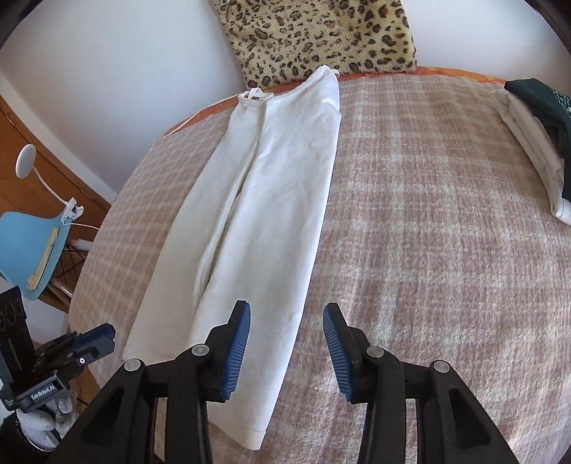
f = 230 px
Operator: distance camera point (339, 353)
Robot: 75 millimetres
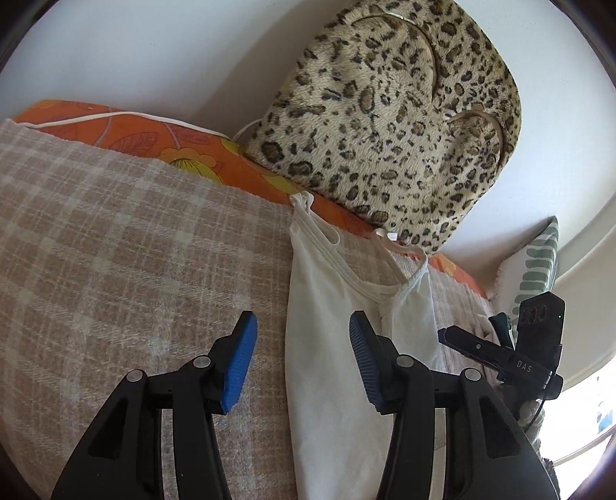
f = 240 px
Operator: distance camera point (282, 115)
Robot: 221 millimetres
